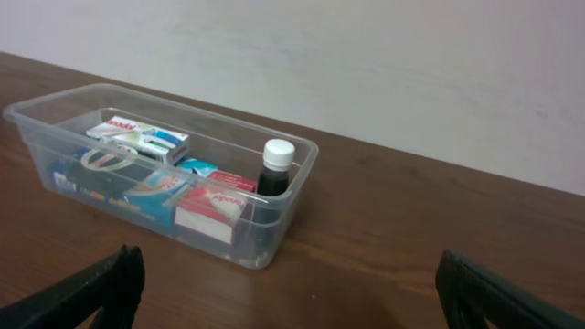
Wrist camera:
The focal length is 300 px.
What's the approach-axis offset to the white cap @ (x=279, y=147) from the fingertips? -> Around 19 cm forward.
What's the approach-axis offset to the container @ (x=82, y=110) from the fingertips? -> Around 30 cm forward.
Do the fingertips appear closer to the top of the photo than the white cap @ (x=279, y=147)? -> No.
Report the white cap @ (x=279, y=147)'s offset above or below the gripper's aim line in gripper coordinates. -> Shift 3 cm down.
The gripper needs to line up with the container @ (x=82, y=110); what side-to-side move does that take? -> Estimate: 27 cm to the left.
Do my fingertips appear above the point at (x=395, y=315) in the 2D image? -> Yes.
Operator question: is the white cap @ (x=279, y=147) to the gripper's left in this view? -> yes
